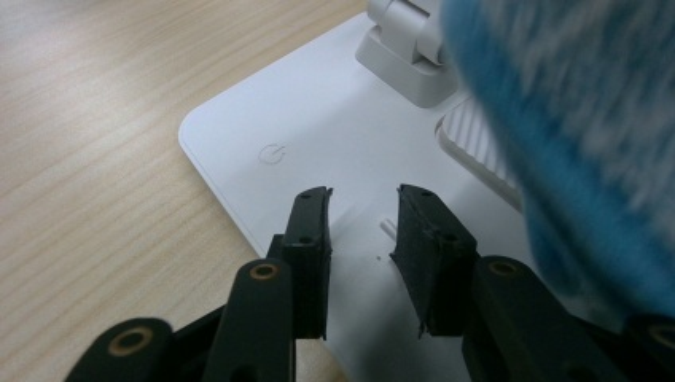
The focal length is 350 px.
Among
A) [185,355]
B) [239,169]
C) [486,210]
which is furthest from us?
[239,169]

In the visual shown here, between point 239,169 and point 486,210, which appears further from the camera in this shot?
point 239,169

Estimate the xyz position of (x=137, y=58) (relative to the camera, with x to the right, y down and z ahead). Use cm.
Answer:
(-11.0, -7.4, 18.9)

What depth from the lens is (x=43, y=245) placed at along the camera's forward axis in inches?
5.21

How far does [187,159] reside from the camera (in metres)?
0.152

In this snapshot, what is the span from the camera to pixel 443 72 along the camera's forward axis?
14.2 centimetres

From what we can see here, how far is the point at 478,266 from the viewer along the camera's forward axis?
0.220 ft

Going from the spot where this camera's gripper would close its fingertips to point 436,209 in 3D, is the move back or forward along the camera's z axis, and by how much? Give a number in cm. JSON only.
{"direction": "back", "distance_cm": 3.0}

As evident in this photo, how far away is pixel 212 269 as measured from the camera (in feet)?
0.414

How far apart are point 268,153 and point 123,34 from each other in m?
0.138

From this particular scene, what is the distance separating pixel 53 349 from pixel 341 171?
11.3cm

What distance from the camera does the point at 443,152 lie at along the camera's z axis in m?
0.134

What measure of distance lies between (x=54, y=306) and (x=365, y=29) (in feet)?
0.576

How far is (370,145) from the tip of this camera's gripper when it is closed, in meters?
0.036

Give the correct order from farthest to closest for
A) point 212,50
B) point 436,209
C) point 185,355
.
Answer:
point 212,50 > point 436,209 > point 185,355

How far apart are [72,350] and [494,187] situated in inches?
5.97

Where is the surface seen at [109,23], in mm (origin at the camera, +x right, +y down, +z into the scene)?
(-138, -102, 206)

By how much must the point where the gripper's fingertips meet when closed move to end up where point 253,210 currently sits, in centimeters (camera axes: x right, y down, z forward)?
(-4.0, 0.0, 1.3)

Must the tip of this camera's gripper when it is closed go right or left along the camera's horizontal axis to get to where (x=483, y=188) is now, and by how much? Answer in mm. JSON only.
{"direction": "right", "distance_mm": 41}

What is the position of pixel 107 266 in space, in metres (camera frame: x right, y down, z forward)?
(-0.086, 0.028, 0.128)

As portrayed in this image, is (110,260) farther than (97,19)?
No

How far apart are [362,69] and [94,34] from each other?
0.163 metres

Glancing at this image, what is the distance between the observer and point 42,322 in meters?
0.118

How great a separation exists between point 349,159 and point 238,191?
44 millimetres

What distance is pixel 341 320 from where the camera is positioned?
0.092m

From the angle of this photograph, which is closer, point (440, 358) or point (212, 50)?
point (440, 358)

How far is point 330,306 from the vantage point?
3.73 inches
